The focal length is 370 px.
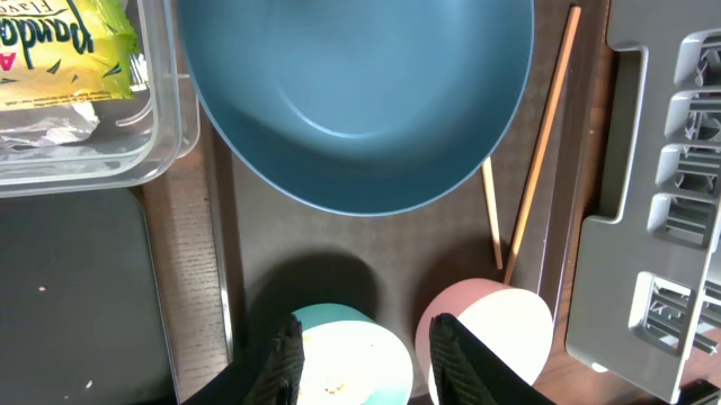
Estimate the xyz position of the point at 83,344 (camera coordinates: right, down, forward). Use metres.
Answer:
(-0.173, 0.088, 0.224)

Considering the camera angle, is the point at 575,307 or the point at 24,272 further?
the point at 575,307

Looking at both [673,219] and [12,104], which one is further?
[673,219]

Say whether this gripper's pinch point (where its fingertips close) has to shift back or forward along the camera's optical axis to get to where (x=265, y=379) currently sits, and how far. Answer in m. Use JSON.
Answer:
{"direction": "back", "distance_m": 0.029}

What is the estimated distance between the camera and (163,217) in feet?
0.731

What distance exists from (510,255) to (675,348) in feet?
0.497

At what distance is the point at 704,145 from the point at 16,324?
468 mm

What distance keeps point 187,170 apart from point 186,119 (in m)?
0.032

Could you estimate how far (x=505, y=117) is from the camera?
235mm

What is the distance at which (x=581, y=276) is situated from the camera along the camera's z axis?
367 mm

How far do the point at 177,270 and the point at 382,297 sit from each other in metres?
0.152

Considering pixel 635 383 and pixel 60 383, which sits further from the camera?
pixel 635 383

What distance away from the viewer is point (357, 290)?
0.936ft

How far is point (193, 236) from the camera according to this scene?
23.2cm

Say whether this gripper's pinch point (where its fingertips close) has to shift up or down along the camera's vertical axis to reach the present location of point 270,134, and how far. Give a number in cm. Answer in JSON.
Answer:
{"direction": "up", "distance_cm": 7.5}

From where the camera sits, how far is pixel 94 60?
0.159m

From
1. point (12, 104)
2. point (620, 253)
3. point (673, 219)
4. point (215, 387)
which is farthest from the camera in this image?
point (620, 253)

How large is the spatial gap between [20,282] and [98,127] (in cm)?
10.4

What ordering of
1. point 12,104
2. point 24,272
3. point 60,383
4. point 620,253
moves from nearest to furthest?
1. point 12,104
2. point 24,272
3. point 60,383
4. point 620,253

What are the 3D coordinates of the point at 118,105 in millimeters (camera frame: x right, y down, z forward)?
(-124, -50, 184)

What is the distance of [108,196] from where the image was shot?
21.1cm

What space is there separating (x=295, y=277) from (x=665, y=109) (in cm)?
31.2

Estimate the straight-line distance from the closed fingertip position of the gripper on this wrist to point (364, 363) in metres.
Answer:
0.197

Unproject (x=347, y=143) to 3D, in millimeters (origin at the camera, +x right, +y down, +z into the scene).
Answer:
(-11, -41, 249)

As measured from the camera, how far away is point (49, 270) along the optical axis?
20.8cm

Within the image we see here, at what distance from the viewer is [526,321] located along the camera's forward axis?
0.302 m

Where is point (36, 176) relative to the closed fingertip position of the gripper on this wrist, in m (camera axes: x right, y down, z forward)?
(-0.104, -0.043, 0.022)
